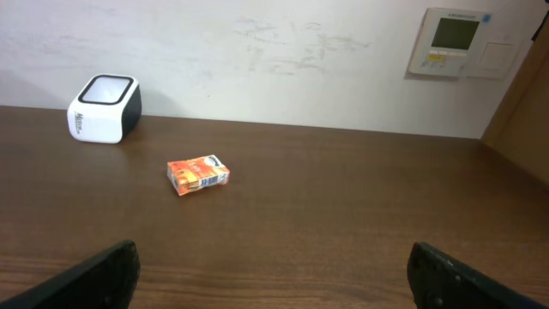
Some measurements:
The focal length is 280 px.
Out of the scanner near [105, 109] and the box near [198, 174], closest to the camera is the box.
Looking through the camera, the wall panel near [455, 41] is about 58.8cm away.
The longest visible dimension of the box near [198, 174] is 8.2cm.
